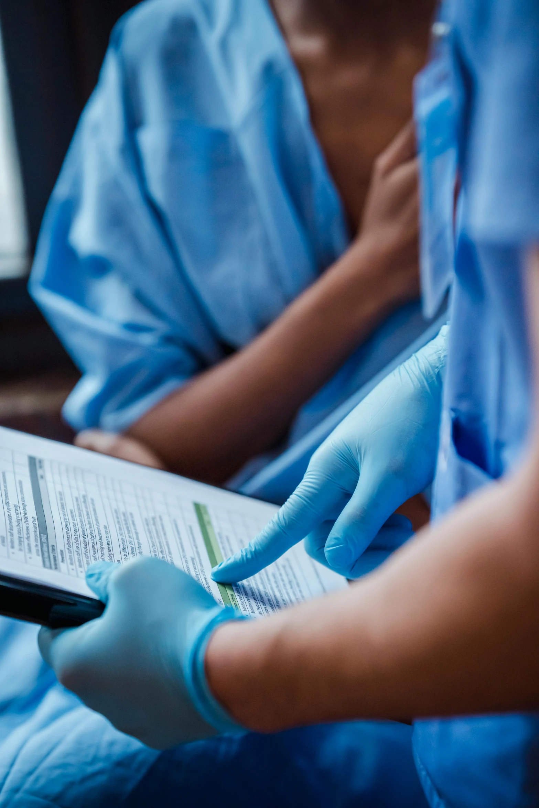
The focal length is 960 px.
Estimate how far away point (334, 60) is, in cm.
96.7
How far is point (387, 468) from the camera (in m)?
0.65
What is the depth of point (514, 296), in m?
0.46
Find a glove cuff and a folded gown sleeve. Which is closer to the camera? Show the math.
Glove cuff: at (199, 675), depth ≈ 53.2 cm
Folded gown sleeve: at (117, 269), depth ≈ 97.7 cm
Compare the depths: 53.2 < 97.7
Answer: glove cuff
